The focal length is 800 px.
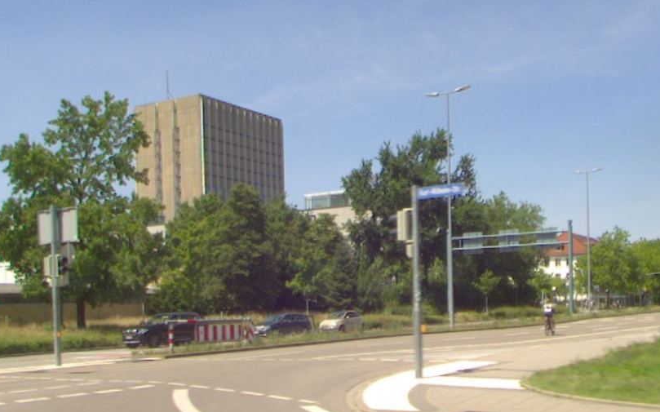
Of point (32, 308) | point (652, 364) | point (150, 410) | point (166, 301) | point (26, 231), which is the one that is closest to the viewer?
point (150, 410)

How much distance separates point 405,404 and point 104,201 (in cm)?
4349

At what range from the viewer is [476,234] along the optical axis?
69.7m

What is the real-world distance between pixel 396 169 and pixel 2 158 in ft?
128

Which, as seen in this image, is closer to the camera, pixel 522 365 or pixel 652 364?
pixel 652 364

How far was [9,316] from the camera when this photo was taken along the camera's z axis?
5747cm

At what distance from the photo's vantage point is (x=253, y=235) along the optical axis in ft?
214

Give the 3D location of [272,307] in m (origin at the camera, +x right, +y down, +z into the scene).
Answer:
(-4.82, 8.29, 67.71)

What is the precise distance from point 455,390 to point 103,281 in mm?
38122

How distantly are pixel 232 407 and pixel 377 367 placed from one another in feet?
18.7

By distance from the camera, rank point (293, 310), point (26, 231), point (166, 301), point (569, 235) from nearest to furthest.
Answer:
point (26, 231) < point (569, 235) < point (166, 301) < point (293, 310)

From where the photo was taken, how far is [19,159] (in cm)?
4829

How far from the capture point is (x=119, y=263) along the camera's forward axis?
1841 inches

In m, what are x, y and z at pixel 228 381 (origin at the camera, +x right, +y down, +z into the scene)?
(-1.95, 3.24, 15.14)

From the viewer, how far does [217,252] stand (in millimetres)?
60573

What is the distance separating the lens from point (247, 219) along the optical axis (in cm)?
6585

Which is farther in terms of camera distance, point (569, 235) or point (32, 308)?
point (569, 235)

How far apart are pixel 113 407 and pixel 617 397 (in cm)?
752

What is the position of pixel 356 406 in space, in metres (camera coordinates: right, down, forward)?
(0.41, 2.99, 12.15)

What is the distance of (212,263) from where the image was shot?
6736 centimetres

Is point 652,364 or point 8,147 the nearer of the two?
point 652,364

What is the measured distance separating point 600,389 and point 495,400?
5.16 ft

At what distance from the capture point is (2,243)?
4969 cm
